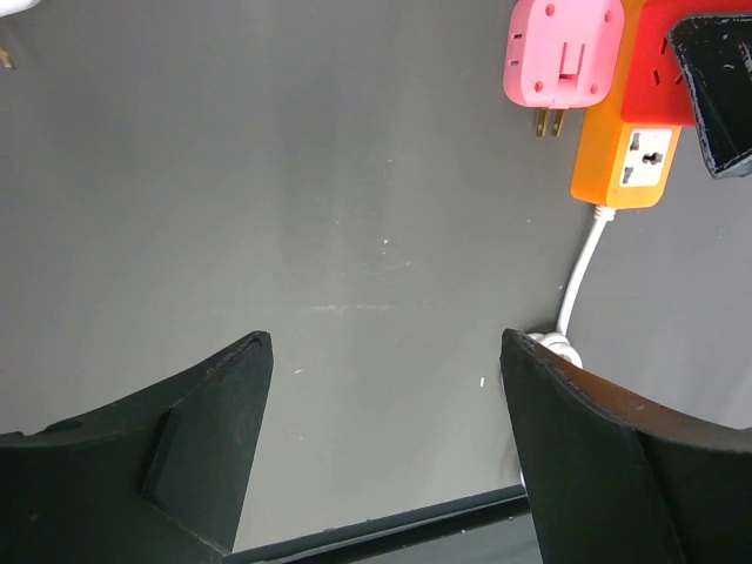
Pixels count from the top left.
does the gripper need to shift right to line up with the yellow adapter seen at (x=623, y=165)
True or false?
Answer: true
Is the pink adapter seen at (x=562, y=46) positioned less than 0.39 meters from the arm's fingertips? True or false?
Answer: true
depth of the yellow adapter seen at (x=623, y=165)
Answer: 0.268 meters
